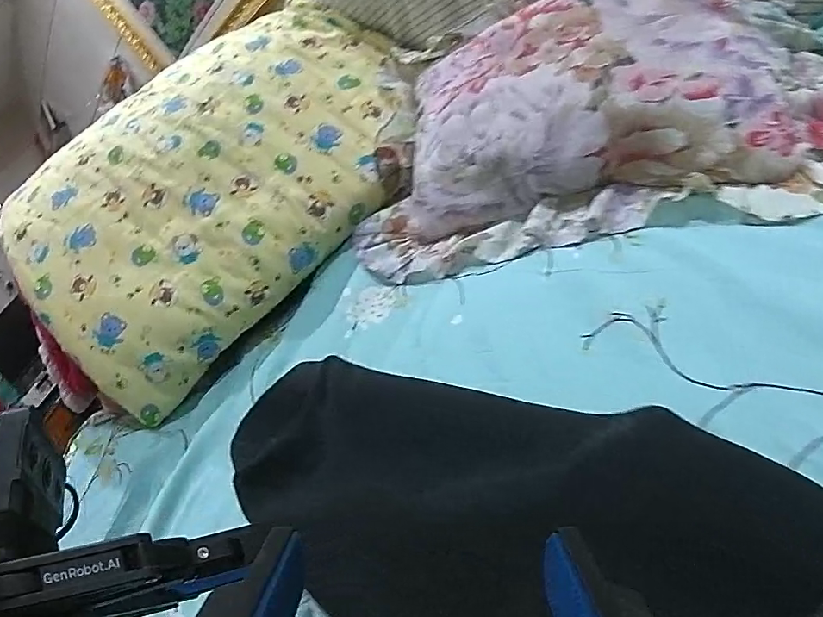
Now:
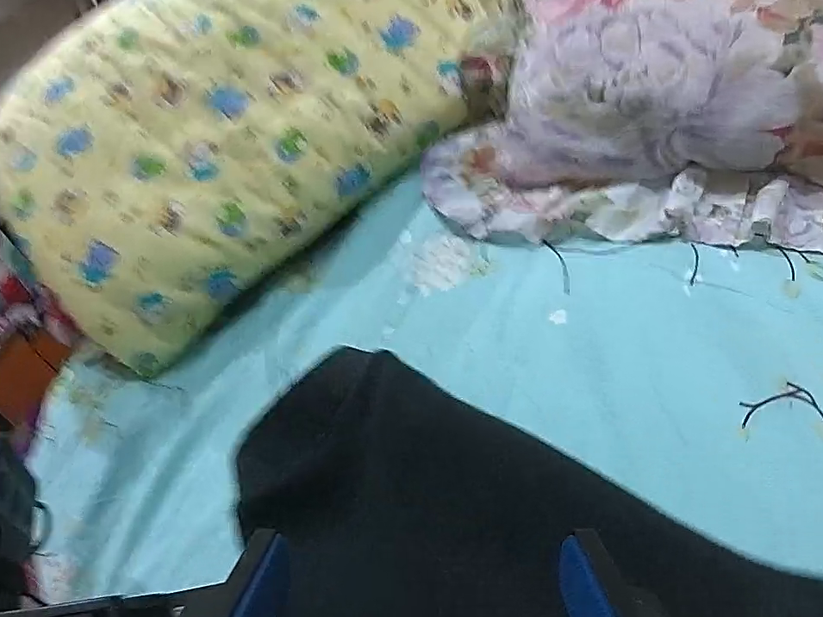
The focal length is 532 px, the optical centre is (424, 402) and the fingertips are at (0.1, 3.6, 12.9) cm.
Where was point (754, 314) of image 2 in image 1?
[590, 281]
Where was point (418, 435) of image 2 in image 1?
[360, 401]
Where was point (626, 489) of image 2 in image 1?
[501, 399]
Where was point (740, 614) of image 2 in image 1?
[586, 445]
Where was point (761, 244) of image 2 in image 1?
[594, 235]
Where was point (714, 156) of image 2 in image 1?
[557, 184]
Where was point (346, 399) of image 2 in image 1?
[308, 392]
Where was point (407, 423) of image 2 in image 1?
[354, 396]
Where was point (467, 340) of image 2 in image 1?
[394, 349]
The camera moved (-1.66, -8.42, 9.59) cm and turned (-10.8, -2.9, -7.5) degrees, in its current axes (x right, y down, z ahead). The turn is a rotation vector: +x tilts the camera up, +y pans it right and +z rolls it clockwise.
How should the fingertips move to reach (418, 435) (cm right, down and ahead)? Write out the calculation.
In image 1: (360, 401)
Lens distortion: small
With the camera's turn undone = (360, 401) rotated by (10.8, 2.9, 7.5) degrees = (394, 293)
Shift in y = 293 - 435 = -142 px
Pixels from centre = 293 - 402 = -109 px
Depth = (focal length * move down - pixels from centre * move ahead) / shift = (532 * (-8.42) - (-109) * 9.59) / (-142) = (-4479.44 - (-1045.31)) / (-142) = -3434.13 / (-142) = 24.2 cm
Right of the camera = (x - centre x) * depth / focal length = (418 - 424) * 24.2 / 532 = -0.3 cm
Down from the camera = (y - centre y) * depth / focal length = (435 - 402) * 24.2 / 532 = 1.5 cm
Offset = (right, down, depth) - fingertips = (-0.3, 1.5, 24.2) - (0.1, 3.6, 12.9) = (-0.4, -2.1, 11.3) cm
Between the fingers? no
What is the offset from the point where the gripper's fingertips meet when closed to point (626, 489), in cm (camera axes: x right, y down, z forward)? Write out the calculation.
In image 1: (501, 399)
Lens distortion: small
With the camera's turn undone = (501, 399) rotated by (10.8, 2.9, 7.5) degrees = (537, 309)
Shift in y = 309 - 489 = -180 px
Pixels from centre = 309 - 402 = -93 px
Depth = (focal length * move down - pixels from centre * move ahead) / shift = (532 * (-8.42) - (-93) * 9.59) / (-180) = (-4479.44 - (-891.87)) / (-180) = -3587.57 / (-180) = 19.9 cm
Right of the camera ~ 8.0 cm
Down from the camera ~ 3.5 cm
Offset = (right, down, depth) - fingertips = (8.0, 3.5, 19.9) - (0.1, 3.6, 12.9) = (7.9, -0.1, 7.0) cm
Between the fingers? no
